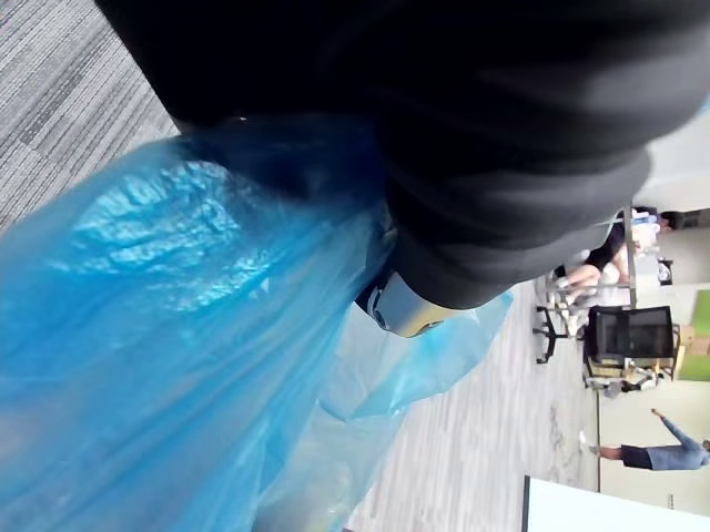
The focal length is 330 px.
Pixel 145,124 — depth? Give it in mm. Reply in plain English. Seen from the camera, pixel 145,124 lies at a depth of 648 millimetres.
Pixel 313,194 — depth? Give it in mm. Reply in plain English. Seen from the camera, pixel 313,194 lies at a depth of 89 millimetres.
Pixel 125,282 — depth? Give it in mm. Reply in plain English. Seen from the camera, pixel 125,282 lies at a depth of 91 millimetres.
Pixel 232,136 — depth? Give it in mm. Reply in plain English. Seen from the camera, pixel 232,136 lies at a depth of 83 millimetres.
